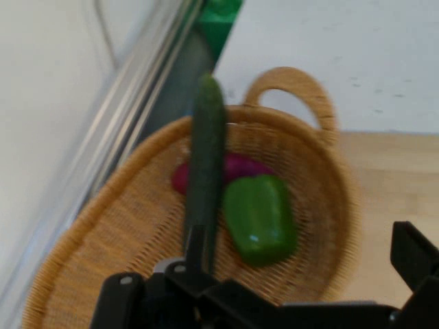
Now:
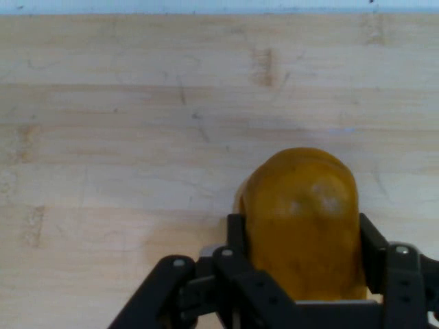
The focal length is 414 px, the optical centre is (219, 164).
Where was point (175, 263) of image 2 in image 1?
out of view
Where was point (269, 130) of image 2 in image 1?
out of view
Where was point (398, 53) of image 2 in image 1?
out of view
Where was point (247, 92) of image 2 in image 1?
out of view
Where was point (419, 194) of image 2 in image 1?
out of view
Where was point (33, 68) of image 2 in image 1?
[416, 161]
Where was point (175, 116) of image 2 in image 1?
out of view
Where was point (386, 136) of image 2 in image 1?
out of view
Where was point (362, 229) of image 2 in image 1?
out of view
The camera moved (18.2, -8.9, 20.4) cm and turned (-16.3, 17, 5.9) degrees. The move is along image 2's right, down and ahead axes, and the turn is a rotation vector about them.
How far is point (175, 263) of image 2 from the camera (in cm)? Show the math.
Same point in image 1: out of view, so can't triangulate
Depth ≈ 13.4 cm
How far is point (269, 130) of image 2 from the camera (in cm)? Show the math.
Same point in image 1: out of view, so can't triangulate
Depth ≈ 24.4 cm
